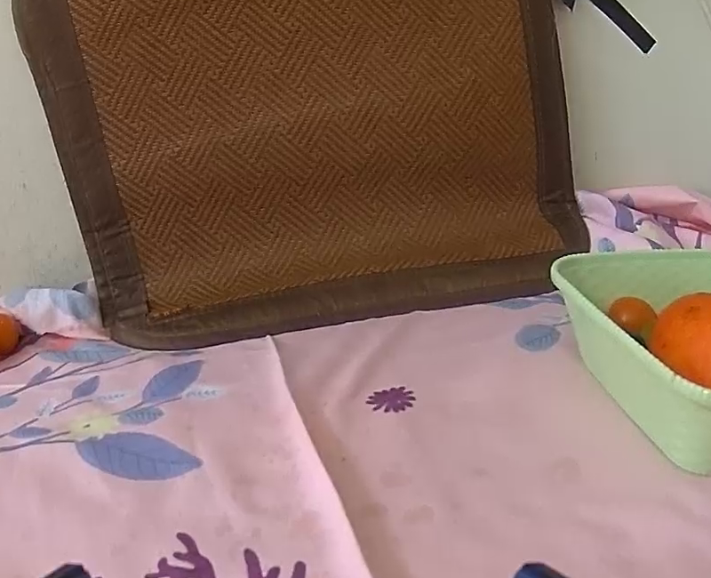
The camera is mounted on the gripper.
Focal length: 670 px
the woven brown mat at <304, 101> depth estimate ... 18.1 inches.
the point at <266, 469> to the woven brown mat at <304, 101> dist ... 10.9 inches.
depth at the pink patterned cloth at <204, 444> ... 12.1 inches.
the point at <266, 469> distance to camera ... 11.3 inches.
the point at <171, 87> depth estimate ... 17.2 inches.
the point at <421, 325>-the point at <634, 34> closer to camera ... The point at <421, 325>.
